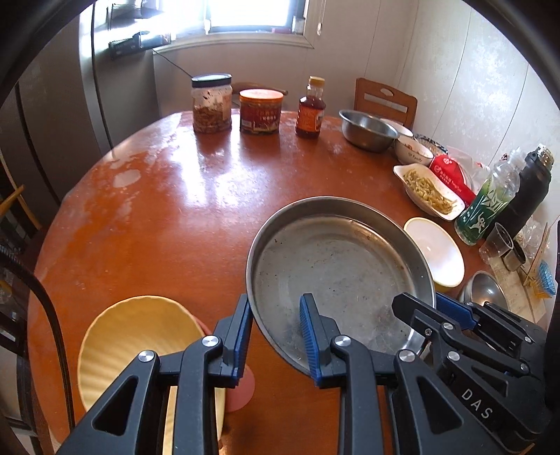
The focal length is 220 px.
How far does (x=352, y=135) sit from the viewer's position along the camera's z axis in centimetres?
45.6

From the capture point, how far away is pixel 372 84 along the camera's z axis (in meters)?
0.85

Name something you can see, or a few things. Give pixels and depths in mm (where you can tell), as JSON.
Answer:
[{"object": "sauce bottle", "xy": [309, 108], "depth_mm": 405}, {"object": "yellow wavy bowl", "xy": [140, 336], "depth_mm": 156}, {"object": "steel bowl", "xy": [367, 129], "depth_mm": 410}, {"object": "round brown table", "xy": [168, 196], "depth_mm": 300}, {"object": "black flask", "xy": [528, 196]}]

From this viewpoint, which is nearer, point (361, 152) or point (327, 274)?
point (327, 274)

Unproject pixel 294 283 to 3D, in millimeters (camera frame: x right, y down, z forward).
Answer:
(11, 27, 145)

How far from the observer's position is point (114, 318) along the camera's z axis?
147 millimetres

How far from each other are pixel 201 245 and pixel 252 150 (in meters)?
0.25

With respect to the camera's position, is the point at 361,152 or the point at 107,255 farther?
the point at 361,152

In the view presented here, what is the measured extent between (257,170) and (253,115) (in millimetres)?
166

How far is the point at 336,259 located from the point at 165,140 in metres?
0.48

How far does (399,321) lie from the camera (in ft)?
0.45

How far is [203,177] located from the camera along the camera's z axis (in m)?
0.33

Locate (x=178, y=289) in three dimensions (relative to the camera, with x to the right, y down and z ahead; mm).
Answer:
(-109, 49, 214)

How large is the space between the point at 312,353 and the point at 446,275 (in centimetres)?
27.0

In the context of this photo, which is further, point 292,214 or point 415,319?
point 292,214

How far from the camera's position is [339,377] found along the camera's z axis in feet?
0.21

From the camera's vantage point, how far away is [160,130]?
0.46 meters

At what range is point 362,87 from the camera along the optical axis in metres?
0.86
